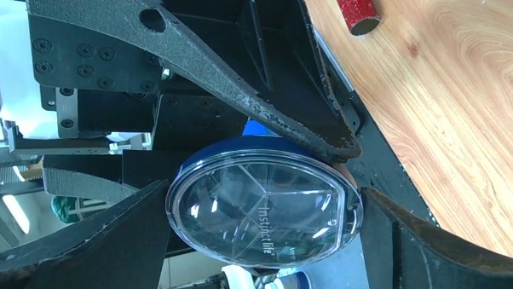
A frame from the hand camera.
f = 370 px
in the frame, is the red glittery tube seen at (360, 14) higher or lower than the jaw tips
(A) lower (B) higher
B
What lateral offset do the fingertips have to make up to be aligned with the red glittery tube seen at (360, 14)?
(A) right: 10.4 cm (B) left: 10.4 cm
A
